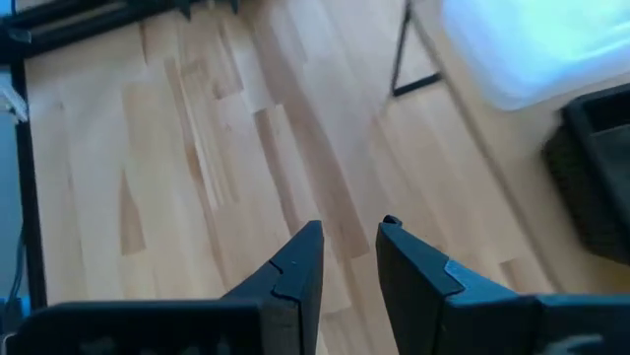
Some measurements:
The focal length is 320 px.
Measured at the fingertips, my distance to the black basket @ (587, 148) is 267 millimetres.
